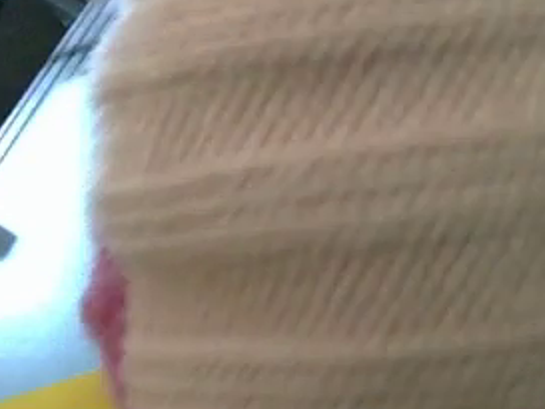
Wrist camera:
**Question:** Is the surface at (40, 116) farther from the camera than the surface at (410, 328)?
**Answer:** Yes

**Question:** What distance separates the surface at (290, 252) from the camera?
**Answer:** Roughly 5.2 cm

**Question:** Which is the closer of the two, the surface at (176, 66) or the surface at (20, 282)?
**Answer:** The surface at (176, 66)

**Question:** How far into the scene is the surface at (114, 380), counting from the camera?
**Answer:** Roughly 6.9 cm

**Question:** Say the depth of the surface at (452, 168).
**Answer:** Roughly 4.8 cm

